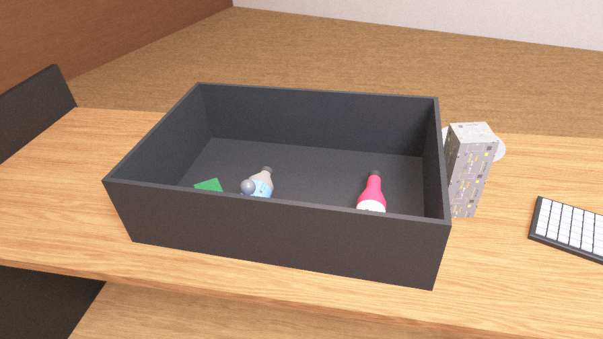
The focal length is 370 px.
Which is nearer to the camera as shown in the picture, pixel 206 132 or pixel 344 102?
pixel 344 102

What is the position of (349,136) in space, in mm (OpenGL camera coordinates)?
(124, 86, -960)

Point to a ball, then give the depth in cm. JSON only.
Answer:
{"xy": [247, 187], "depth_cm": 75.6}

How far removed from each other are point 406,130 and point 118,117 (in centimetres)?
88.6

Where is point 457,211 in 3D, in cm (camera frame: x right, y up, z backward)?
(32.5, -8.7, -77.5)

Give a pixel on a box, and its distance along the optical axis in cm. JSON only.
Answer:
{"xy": [468, 165], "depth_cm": 69.8}

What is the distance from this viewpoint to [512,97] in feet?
8.09

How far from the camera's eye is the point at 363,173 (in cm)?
91.0

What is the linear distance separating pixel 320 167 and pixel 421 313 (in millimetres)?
426

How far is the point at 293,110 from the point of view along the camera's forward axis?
0.95 metres

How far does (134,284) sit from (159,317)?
2.397ft

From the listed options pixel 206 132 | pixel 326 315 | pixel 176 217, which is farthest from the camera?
pixel 326 315

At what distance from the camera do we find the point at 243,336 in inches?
50.60

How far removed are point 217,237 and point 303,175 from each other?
0.29 m

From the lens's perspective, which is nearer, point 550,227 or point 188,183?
point 550,227

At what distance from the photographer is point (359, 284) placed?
0.67 m

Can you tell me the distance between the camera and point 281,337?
4.183ft

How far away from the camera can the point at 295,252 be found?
0.68m

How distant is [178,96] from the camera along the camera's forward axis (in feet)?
8.86
